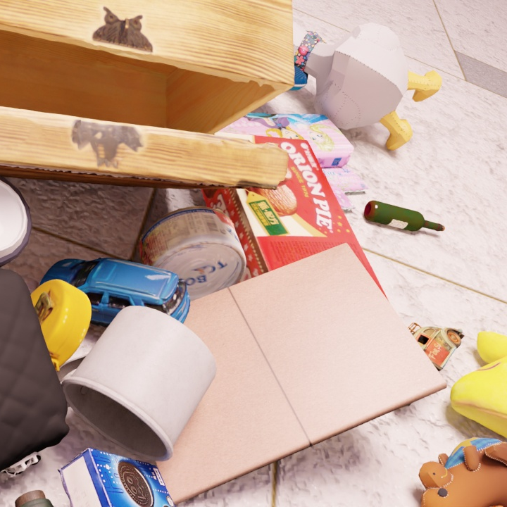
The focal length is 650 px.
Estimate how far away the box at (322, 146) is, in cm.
76.1
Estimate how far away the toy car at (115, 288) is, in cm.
49.9
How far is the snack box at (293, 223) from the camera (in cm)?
61.2
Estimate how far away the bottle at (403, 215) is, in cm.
77.0
